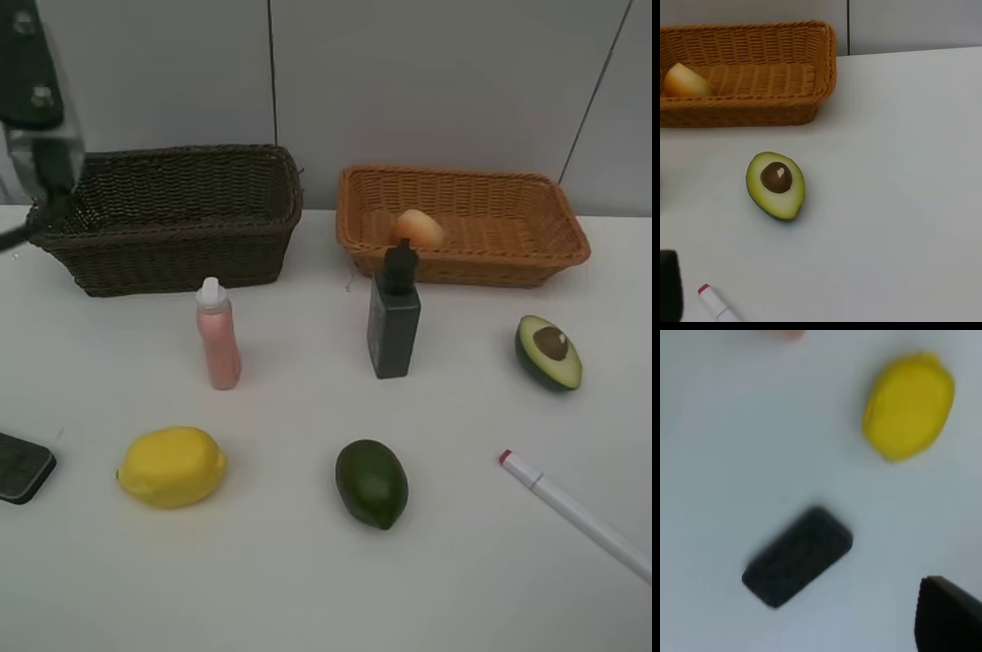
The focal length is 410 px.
Q: Work out whether, in its camera frame, the gripper shifts up or down to point straight at the lemon at pixel <908, 405>.
A: up
Q: Give the horizontal offset in the image from the fingertips to the lemon at pixel <908, 405>. Report lengths in centimeters. Count left as positive.
A: -9.5
Q: Find: distance between gripper tips and the eraser at pixel <798, 556>. Report lengths in centimeters.
A: 25.8
